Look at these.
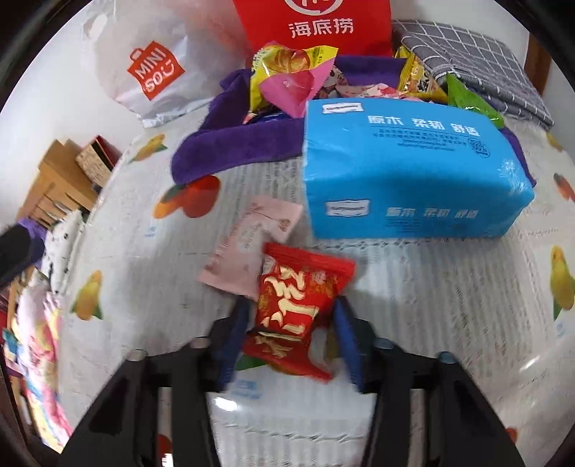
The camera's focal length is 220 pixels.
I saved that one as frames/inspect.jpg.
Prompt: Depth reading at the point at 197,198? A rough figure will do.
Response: It's roughly 20 cm from the lens.

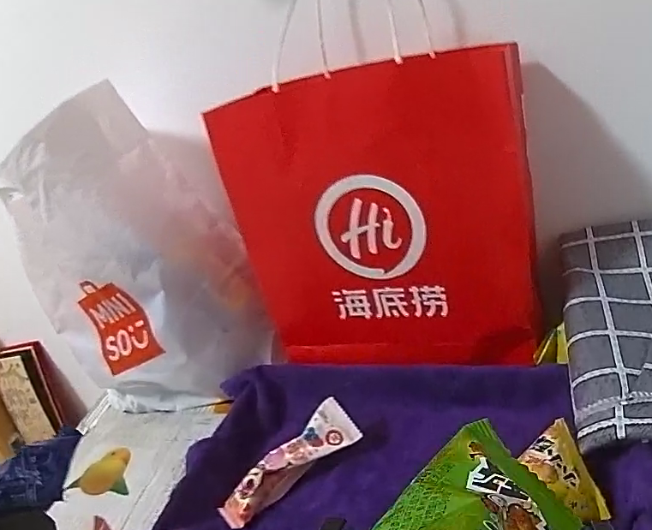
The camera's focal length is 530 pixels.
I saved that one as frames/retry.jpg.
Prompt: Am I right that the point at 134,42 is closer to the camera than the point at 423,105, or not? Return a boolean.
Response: False

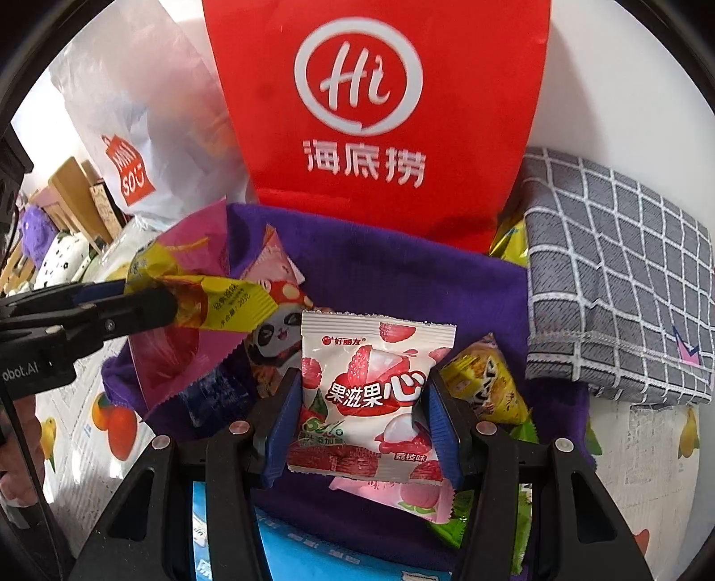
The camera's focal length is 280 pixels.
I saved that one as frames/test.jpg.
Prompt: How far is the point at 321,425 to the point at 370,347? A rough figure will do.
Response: 4 cm or so.

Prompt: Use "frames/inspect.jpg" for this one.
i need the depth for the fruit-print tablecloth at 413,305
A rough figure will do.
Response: Depth: 12 cm.

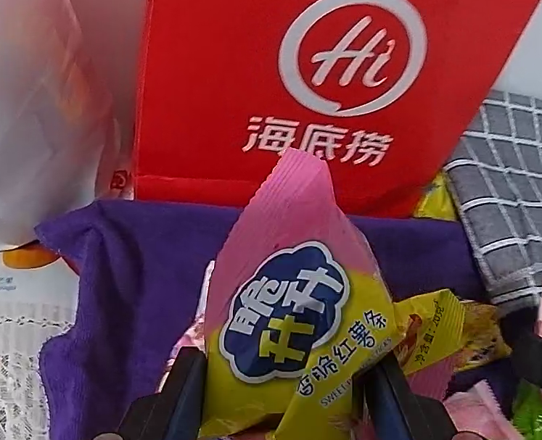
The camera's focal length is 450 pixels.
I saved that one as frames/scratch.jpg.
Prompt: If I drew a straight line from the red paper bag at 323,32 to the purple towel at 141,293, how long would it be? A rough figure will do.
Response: The distance is about 18 cm.

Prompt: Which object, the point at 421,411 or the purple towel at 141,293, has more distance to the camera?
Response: Farther: the purple towel at 141,293

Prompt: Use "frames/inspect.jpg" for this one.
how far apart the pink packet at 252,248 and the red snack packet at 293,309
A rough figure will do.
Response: approx 5 cm

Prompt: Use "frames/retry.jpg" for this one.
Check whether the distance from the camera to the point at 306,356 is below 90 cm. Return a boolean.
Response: True

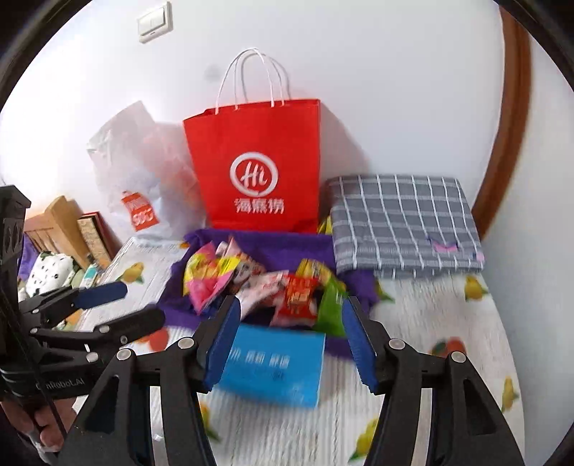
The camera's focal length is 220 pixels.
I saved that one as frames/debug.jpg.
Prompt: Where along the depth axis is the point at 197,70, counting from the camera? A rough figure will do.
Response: Depth: 32 cm.

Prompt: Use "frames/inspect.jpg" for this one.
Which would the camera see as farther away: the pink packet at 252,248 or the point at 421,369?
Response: The pink packet at 252,248, I'd say.

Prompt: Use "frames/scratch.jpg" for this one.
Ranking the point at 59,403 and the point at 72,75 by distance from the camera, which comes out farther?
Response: That would be the point at 72,75.

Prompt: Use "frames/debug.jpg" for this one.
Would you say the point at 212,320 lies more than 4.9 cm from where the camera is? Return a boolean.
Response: True

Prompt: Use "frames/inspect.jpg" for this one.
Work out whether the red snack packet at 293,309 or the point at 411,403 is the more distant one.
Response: Farther: the red snack packet at 293,309

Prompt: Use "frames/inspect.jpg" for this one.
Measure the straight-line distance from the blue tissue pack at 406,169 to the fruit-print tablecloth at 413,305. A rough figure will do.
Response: I'd say 8 cm.

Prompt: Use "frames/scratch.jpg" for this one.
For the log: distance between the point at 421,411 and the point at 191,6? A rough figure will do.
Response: About 19 cm apart.

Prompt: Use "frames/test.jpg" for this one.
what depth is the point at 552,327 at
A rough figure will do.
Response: Maybe 15 cm.

